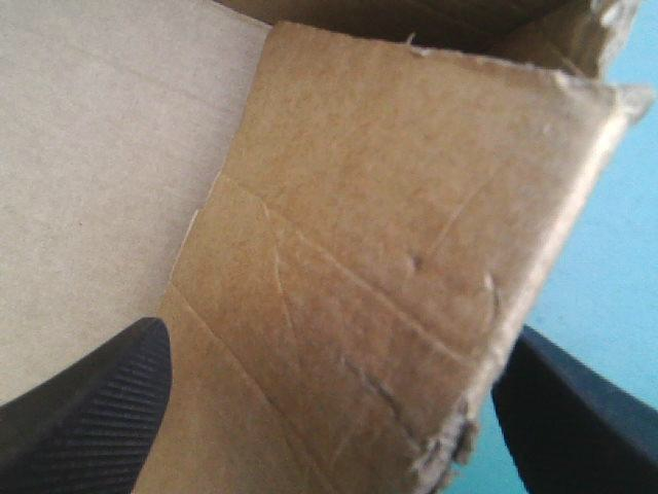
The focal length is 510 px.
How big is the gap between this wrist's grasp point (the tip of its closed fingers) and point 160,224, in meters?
0.09

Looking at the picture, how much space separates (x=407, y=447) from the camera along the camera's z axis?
0.08 meters

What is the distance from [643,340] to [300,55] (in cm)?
15.6

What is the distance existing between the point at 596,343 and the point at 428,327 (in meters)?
0.13

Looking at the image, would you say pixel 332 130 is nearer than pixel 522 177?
No

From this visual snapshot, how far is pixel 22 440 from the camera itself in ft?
0.23

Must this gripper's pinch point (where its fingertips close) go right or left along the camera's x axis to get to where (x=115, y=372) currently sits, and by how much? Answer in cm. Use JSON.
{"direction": "left", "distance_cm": 4.0}

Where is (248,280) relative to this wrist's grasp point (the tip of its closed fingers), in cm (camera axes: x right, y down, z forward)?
(-2.2, -1.8, 0.7)

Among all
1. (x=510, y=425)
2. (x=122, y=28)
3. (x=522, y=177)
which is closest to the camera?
(x=522, y=177)

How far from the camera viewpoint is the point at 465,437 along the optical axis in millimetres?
79

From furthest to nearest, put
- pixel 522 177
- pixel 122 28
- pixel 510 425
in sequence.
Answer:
pixel 122 28, pixel 510 425, pixel 522 177

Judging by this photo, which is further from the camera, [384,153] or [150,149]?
[150,149]

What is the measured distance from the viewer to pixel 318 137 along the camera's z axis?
0.12 meters

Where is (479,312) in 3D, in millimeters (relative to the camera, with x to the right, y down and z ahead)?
(24, 14, 80)

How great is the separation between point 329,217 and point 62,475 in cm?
6.6

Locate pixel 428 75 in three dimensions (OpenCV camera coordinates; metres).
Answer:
(0.020, -0.029, 0.099)

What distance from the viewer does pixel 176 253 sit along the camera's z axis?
185 mm

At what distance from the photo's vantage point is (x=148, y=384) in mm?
108

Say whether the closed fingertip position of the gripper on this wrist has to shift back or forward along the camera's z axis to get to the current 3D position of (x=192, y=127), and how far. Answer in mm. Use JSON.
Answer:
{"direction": "forward", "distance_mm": 57}

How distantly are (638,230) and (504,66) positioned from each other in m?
0.12

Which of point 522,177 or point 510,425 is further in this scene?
point 510,425

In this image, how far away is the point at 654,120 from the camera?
0.17m

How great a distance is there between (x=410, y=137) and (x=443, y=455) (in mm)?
56

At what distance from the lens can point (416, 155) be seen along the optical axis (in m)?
0.10

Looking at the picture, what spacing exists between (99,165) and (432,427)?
6.00 inches

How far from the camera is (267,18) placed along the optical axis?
0.17m

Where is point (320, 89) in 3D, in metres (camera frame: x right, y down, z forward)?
(-0.002, -0.034, 0.128)
